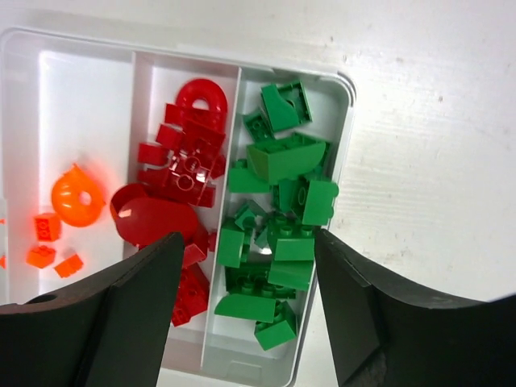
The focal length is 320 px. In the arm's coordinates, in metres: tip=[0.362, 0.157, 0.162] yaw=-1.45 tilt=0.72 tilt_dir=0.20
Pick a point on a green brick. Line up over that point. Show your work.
Green brick: at (293, 274)
Spot straight below the gripper: (264, 195)
Offset right in the image ≈ 0.024 m
Offset up in the image ≈ -0.054 m
Image right, in the arm's axes = (cos(yaw), sin(yaw)) = (cos(-1.45), sin(-1.45)) = (0.121, -0.993)
Image up, in the arm's axes = (-sin(yaw), cos(yaw)) = (0.993, 0.121)
Move = offset right × image right + offset up × image up = 0.024 × (0.121, -0.993) + (-0.054) × (0.993, 0.121) = (-0.051, -0.030) m
New position = tip + move = (0.362, 0.157) + (-0.051, -0.030) = (0.311, 0.127) m
Length of the move = √((-0.051)² + (-0.030)²) = 0.059 m
Lined up before moving (within 0.02 m)? 0.059 ≥ 0.02, so no
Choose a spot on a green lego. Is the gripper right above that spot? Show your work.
Green lego: at (272, 334)
Spot straight below the gripper: (264, 195)
Offset right in the image ≈ 0.008 m
Offset up in the image ≈ -0.116 m
Image right, in the arm's axes = (cos(yaw), sin(yaw)) = (cos(-1.45), sin(-1.45)) = (0.121, -0.993)
Image up, in the arm's axes = (-sin(yaw), cos(yaw)) = (0.993, 0.121)
Move = offset right × image right + offset up × image up = 0.008 × (0.121, -0.993) + (-0.116) × (0.993, 0.121) = (-0.114, -0.022) m
New position = tip + move = (0.362, 0.157) + (-0.114, -0.022) = (0.248, 0.135) m
Length of the move = √((-0.114)² + (-0.022)²) = 0.116 m
Lined up (within 0.02 m)? 0.116 ≥ 0.02, so no
